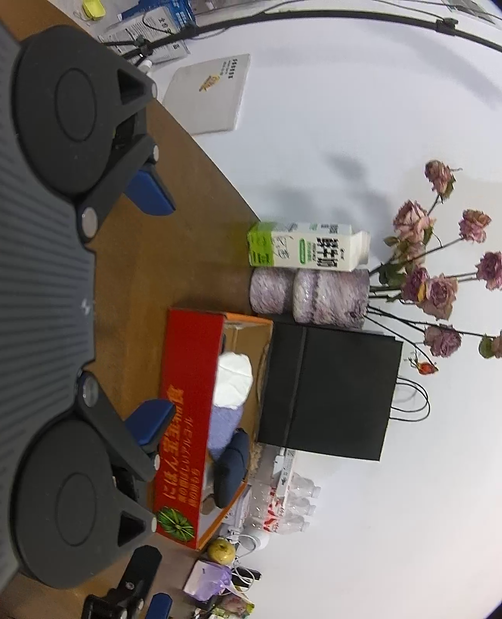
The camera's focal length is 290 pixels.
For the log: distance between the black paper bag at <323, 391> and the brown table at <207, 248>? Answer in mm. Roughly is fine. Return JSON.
{"answer_mm": 354}
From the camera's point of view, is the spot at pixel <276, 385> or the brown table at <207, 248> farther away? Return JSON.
{"answer": "spot at pixel <276, 385>"}
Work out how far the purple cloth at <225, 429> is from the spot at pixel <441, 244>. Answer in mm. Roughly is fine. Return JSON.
{"answer_mm": 643}
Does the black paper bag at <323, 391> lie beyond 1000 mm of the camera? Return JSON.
{"answer": false}
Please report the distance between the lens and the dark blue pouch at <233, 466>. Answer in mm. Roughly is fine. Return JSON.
{"answer_mm": 349}
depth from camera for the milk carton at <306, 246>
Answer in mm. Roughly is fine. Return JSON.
{"answer_mm": 522}
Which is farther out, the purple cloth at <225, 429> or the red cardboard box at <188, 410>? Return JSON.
{"answer": "purple cloth"}
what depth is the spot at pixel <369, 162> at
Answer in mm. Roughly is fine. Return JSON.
{"answer_mm": 650}
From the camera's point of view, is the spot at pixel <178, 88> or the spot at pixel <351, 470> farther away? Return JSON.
{"answer": "spot at pixel <178, 88>"}
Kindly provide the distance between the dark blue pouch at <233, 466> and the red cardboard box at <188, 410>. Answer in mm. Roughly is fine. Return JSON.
{"answer_mm": 122}
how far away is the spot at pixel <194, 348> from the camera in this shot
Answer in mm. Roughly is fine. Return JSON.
{"answer_mm": 304}
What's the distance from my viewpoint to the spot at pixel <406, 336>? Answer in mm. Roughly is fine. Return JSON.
{"answer_mm": 596}
